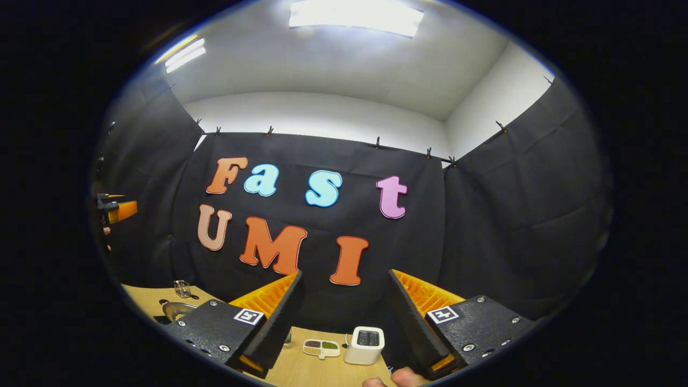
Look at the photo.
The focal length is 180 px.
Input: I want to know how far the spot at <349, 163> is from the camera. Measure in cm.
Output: Approx. 104.1 centimeters
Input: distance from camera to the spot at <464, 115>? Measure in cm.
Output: Approx. 171.5 centimeters
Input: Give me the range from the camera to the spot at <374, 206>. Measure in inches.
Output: Approx. 37.8 inches
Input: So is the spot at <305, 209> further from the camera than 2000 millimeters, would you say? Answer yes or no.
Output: No
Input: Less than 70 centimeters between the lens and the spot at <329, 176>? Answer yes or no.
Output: No
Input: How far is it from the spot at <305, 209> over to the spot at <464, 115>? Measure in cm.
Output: Approx. 261.4 centimeters
